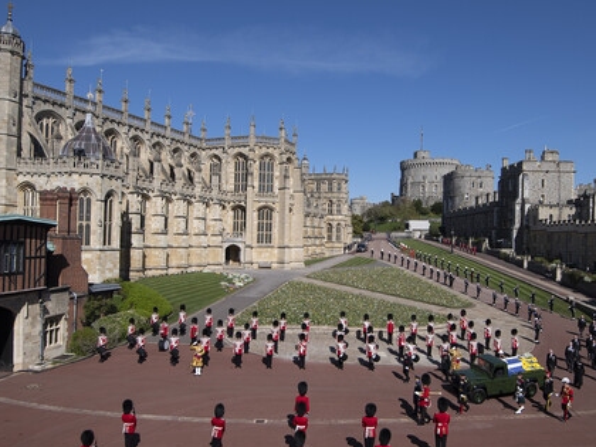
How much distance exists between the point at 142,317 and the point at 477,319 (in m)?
20.0

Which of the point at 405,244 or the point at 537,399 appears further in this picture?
the point at 405,244

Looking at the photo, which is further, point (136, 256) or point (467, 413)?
point (136, 256)

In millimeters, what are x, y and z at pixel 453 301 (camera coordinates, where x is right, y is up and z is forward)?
(11086, -5571, 34392)

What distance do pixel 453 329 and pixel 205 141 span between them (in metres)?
43.9

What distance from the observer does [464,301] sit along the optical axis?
34.7m

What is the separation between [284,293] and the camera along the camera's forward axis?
122 ft

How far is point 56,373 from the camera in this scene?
19.4m

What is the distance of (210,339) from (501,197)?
56.3 m

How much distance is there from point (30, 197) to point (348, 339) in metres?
25.3

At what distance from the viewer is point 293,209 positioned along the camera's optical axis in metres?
59.7

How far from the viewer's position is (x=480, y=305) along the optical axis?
33.9 meters

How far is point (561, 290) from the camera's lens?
4017 cm

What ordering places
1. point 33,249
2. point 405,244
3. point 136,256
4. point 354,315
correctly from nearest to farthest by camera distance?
point 33,249
point 354,315
point 136,256
point 405,244

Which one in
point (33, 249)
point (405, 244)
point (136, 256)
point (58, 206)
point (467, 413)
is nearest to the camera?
point (467, 413)

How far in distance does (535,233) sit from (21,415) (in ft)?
190

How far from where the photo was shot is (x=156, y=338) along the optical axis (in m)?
25.1

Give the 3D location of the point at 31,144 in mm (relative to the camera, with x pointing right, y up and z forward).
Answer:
(-20959, 6256, 38640)

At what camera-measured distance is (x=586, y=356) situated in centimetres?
2399

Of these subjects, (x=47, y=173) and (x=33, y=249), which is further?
(x=47, y=173)

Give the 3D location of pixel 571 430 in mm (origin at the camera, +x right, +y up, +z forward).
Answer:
(8447, -6407, 14841)

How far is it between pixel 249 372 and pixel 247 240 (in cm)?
3819

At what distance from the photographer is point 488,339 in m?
24.0
